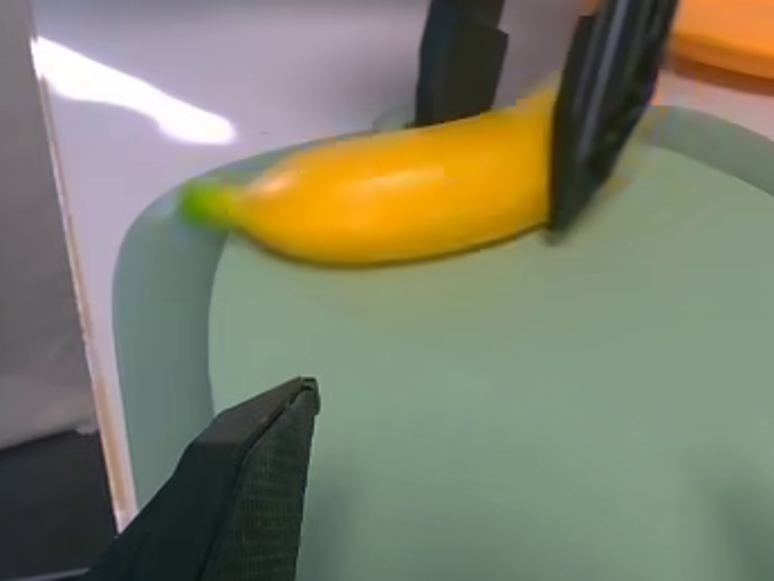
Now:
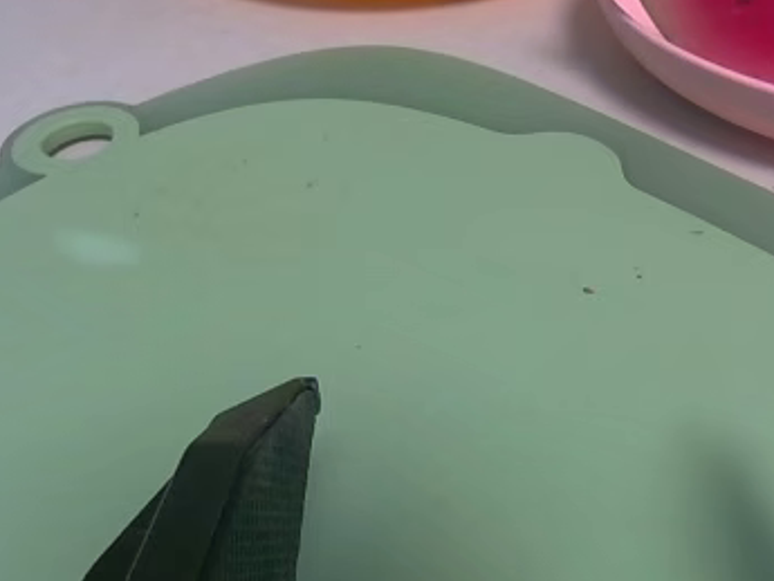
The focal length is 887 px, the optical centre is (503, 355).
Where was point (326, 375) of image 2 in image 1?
[575, 347]
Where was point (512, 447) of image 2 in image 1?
[721, 451]
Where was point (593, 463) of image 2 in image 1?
out of view
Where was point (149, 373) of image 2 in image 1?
[431, 302]
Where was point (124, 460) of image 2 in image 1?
[393, 359]
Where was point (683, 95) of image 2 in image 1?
out of view
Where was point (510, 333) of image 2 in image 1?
[747, 362]
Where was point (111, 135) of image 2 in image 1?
hidden
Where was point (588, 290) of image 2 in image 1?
out of view
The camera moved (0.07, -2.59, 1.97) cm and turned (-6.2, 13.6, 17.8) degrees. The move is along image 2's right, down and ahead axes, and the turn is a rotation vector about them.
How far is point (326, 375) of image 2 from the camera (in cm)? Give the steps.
Same point in image 1: (575, 347)
Lens distortion: small
Corrected for the turn = (575, 347) rotated by (6.2, -13.6, -17.8) degrees = (345, 262)
Parallax in y = 262 − 375 = -113 px
Pixels from centre = 262 − 355 = -93 px
Depth = (focal length × move down − pixels from centre × move ahead) / parallax = (887 × (-2.59) − (-93) × 1.97) / (-113) = (-2297.33 − (-183.21)) / (-113) = -2114.12 / (-113) = 18.7 cm
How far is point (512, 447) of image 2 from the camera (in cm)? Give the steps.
Same point in image 1: (721, 451)
Lens distortion: small
Corrected for the turn = (721, 451) rotated by (6.2, -13.6, -17.8) degrees = (513, 317)
Parallax in y = 317 − 447 = -130 px
Pixels from centre = 317 − 355 = -38 px
Depth = (focal length × move down − pixels from centre × move ahead) / parallax = (887 × (-2.59) − (-38) × 1.97) / (-130) = (-2297.33 − (-74.86)) / (-130) = -2222.47 / (-130) = 17.1 cm
